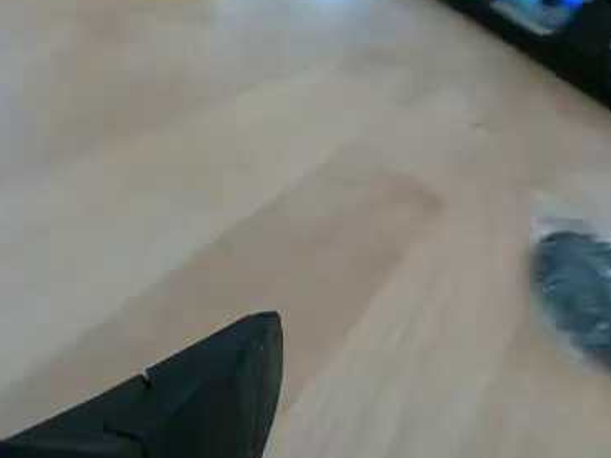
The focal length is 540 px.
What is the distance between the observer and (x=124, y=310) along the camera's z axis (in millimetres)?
140

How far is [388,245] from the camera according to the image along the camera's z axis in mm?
190

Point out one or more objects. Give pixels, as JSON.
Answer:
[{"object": "clear wrapper", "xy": [593, 285]}]

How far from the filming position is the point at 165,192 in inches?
6.89

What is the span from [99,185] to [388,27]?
256 mm

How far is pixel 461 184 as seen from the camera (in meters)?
0.240

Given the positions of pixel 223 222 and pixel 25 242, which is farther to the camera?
pixel 223 222

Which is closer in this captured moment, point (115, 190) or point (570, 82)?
point (115, 190)

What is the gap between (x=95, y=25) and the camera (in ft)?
0.765

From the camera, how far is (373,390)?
0.471 feet

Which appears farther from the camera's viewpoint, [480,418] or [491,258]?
[491,258]

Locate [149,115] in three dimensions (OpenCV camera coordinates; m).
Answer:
(-0.054, -0.040, 0.201)

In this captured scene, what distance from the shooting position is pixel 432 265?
0.625 feet

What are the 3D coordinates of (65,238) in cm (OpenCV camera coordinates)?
(-6.0, 0.3, 15.1)

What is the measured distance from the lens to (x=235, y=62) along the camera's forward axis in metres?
0.251

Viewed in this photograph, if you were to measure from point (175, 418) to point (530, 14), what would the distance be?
0.482 metres

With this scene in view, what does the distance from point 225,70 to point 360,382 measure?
155 millimetres

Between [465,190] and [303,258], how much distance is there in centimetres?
10.2
